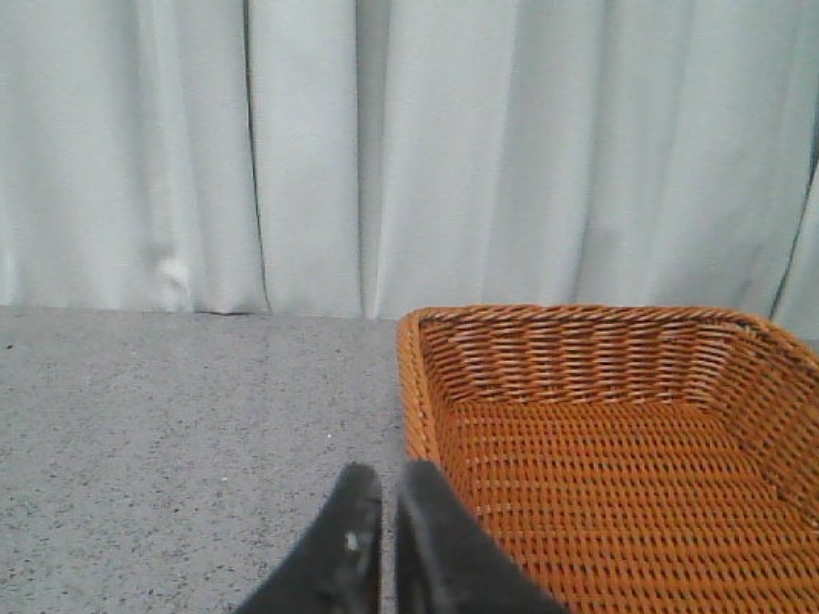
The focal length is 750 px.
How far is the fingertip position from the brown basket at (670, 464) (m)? 0.350 meters
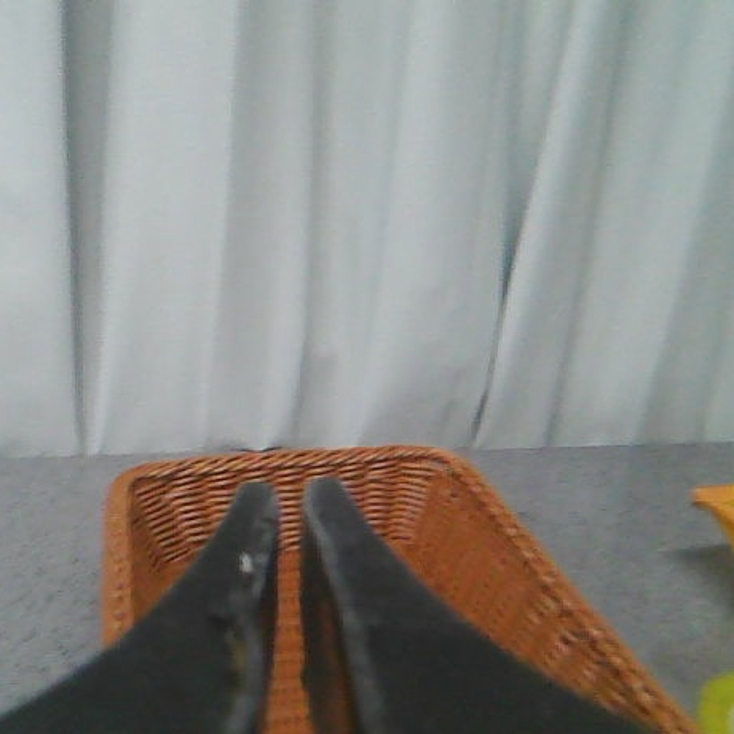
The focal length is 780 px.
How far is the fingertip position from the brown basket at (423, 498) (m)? 0.435 meters
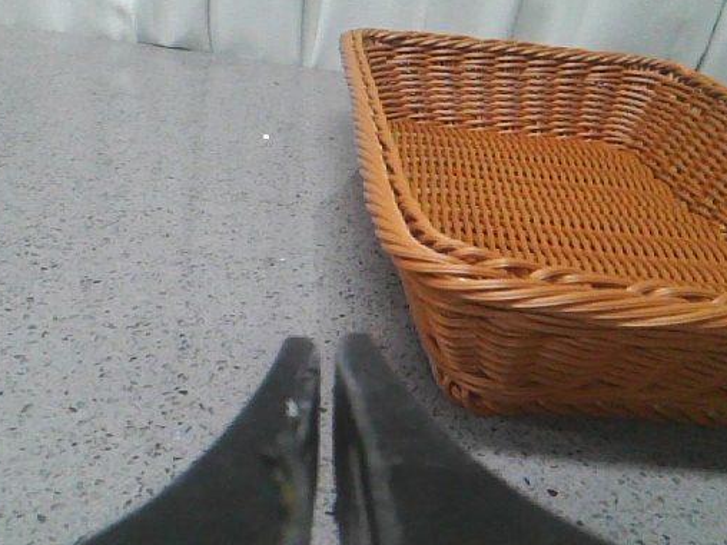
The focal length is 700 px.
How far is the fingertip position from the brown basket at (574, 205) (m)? 0.303 meters
